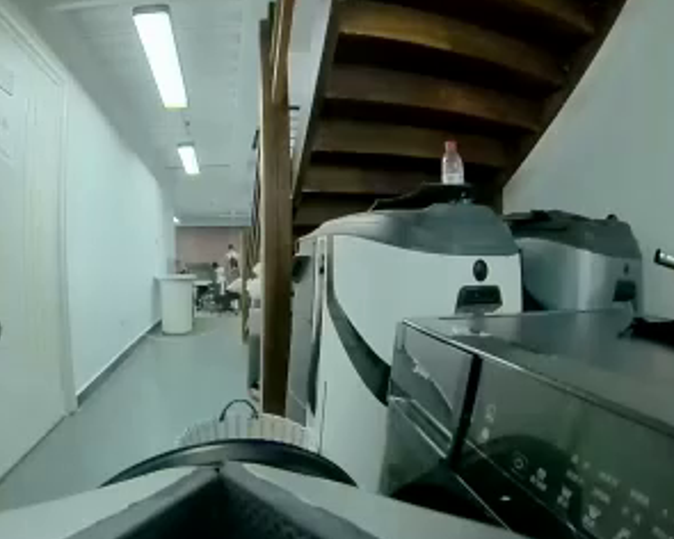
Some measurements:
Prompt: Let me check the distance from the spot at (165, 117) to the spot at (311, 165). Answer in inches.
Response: 93.2 inches.

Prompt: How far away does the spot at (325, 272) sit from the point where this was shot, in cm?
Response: 102.7 centimeters.

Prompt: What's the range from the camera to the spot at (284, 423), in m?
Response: 1.104 meters.

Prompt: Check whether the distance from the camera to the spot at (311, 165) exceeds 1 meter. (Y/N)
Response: Y.

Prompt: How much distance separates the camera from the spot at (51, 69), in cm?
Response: 134.4 centimeters.

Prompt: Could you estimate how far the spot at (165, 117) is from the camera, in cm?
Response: 314.9 centimeters.

